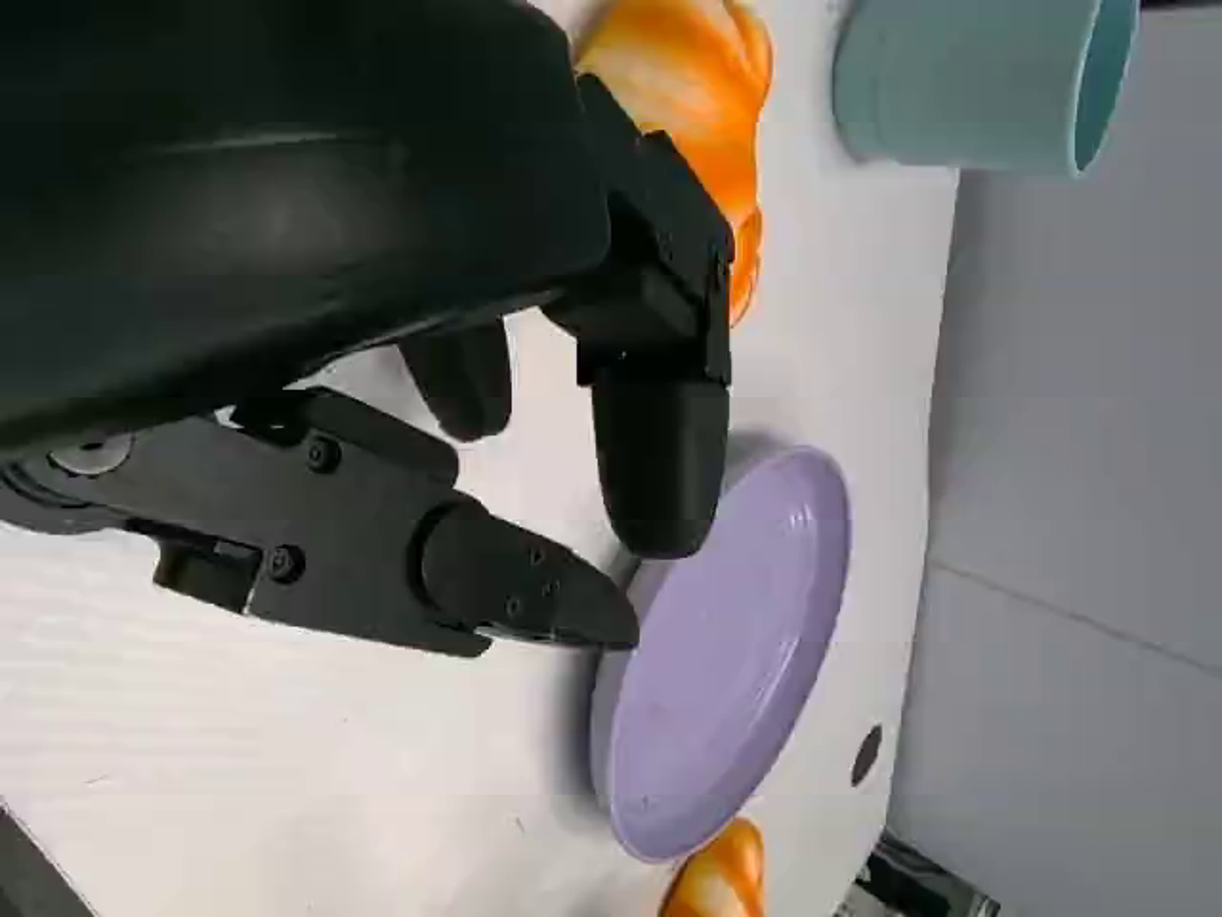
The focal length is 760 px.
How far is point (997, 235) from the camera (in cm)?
46.0
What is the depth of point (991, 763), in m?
0.642
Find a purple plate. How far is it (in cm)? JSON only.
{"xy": [736, 671], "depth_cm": 38.5}
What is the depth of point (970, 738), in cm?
64.5
